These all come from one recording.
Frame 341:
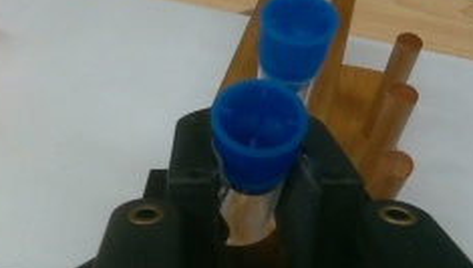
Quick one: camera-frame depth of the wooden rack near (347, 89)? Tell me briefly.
9.0 inches from the camera.
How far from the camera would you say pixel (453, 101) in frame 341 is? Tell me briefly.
9.6 inches, roughly.
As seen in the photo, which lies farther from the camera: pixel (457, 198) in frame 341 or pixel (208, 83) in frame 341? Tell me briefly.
The more distant is pixel (208, 83) in frame 341.
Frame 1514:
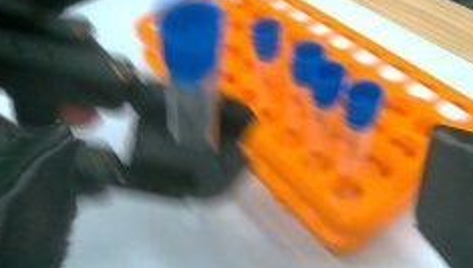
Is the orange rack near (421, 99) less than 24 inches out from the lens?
yes
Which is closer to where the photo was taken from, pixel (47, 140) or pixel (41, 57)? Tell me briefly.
Pixel (47, 140) sits closer.
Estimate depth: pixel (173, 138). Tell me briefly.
Close to 5.5 inches.
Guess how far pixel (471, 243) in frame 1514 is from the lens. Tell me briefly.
3.2 inches from the camera.
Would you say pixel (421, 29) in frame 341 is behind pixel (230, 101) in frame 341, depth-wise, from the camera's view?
yes
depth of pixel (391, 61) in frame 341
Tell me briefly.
Maybe 6.8 inches.
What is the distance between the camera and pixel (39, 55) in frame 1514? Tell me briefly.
The depth is 5.5 inches.
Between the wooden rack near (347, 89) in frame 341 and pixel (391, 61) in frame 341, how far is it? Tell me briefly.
They're about 2.2 inches apart.
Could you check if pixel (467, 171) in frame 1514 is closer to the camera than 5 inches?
yes
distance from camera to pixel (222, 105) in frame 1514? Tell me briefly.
That's 5.6 inches.
